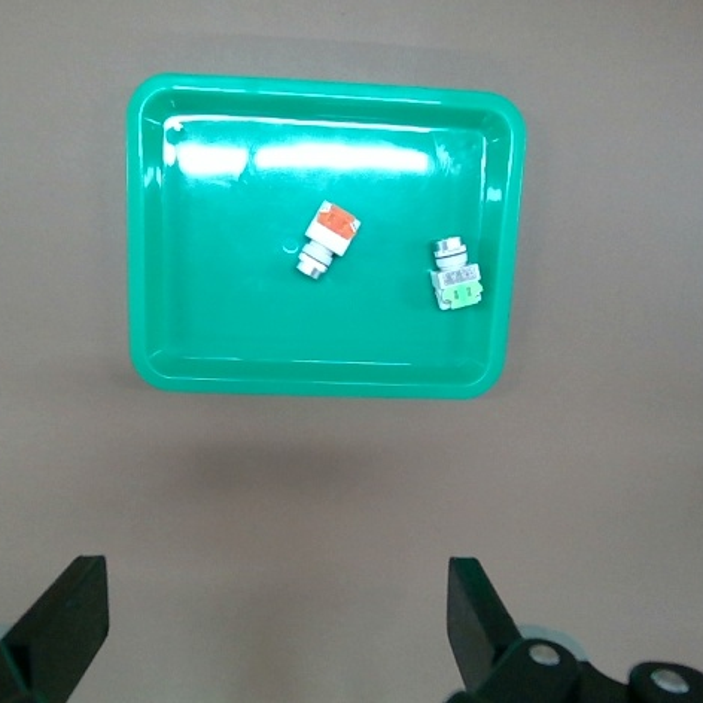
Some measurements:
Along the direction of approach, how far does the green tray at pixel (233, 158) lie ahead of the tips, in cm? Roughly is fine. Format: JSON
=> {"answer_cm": 36}
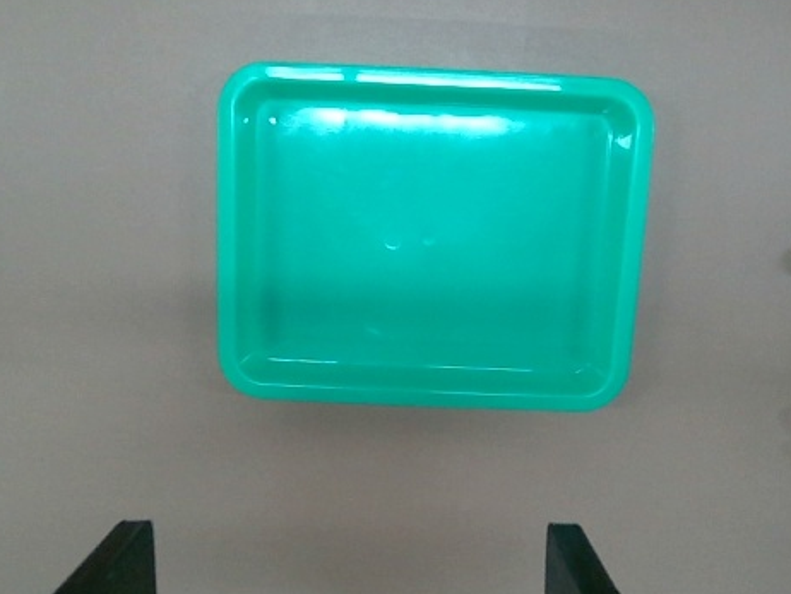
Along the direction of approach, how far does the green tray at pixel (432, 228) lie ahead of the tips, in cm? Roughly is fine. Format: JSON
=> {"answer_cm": 39}
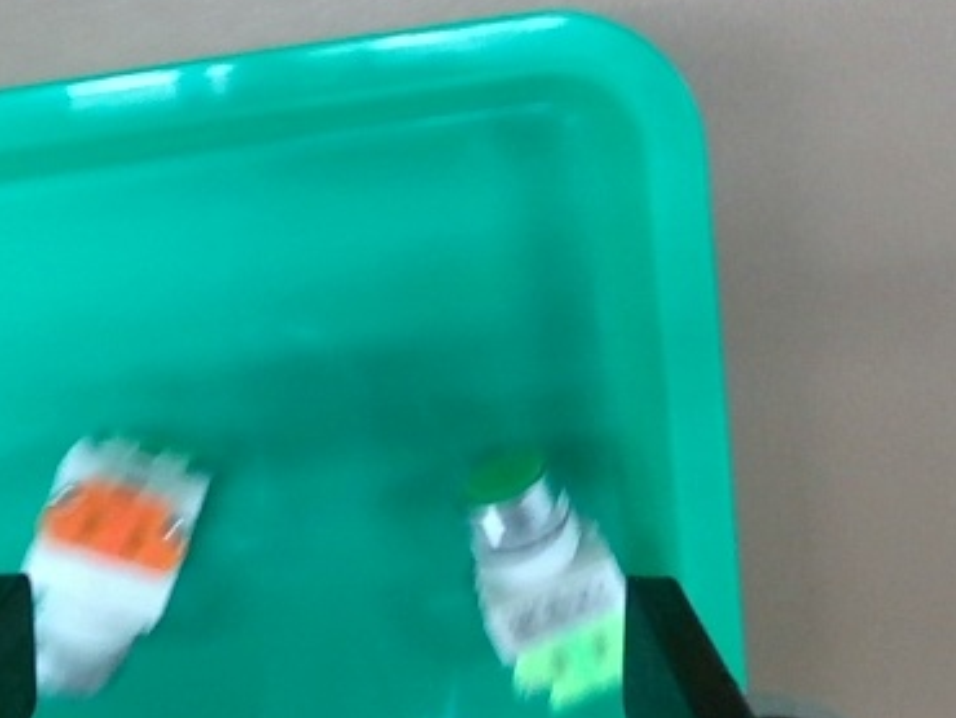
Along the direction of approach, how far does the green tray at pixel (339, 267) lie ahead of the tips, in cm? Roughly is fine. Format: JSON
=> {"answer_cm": 11}
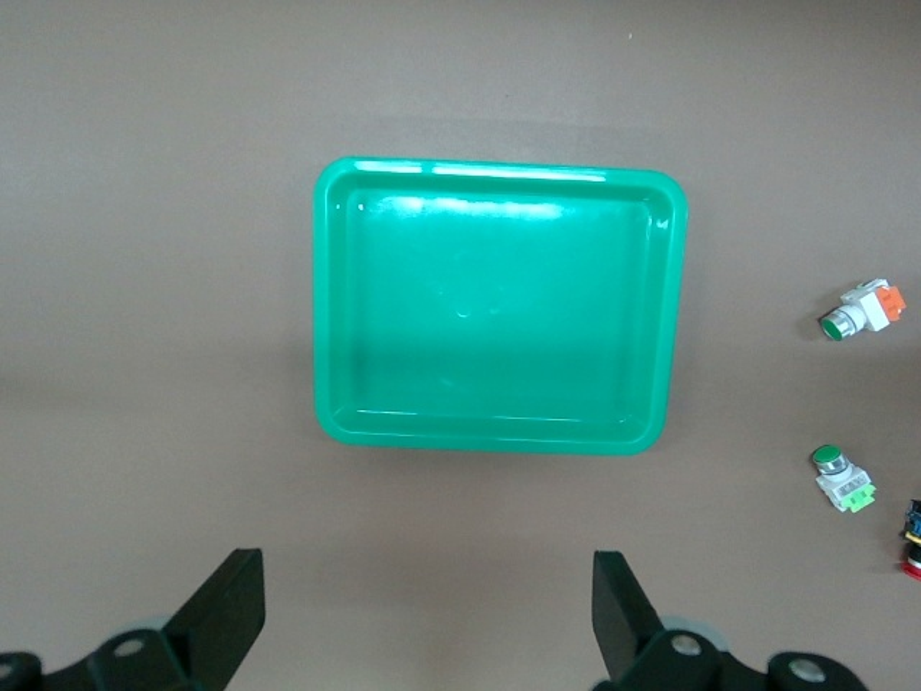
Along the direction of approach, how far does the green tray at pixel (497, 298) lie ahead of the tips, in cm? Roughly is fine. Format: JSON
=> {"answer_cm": 38}
